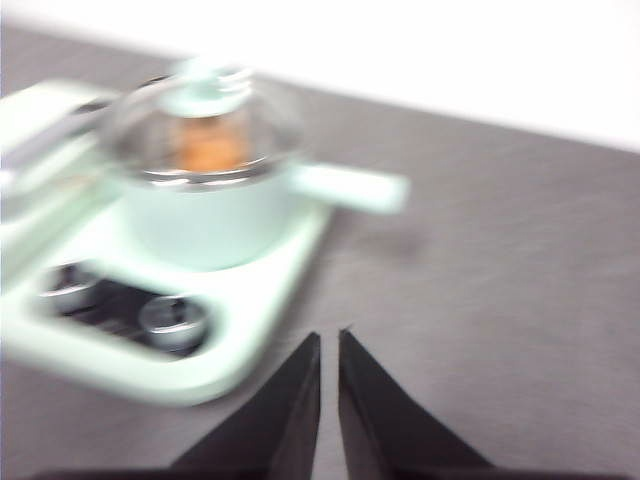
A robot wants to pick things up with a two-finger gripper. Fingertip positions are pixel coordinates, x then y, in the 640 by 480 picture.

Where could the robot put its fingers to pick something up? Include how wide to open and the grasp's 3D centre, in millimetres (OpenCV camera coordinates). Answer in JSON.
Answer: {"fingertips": [[25, 296], [116, 289]], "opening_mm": 60, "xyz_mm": [-182, 39, 322]}

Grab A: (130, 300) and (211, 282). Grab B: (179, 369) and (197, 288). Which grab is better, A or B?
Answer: B

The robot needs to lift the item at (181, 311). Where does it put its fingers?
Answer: [[134, 336], [221, 314]]

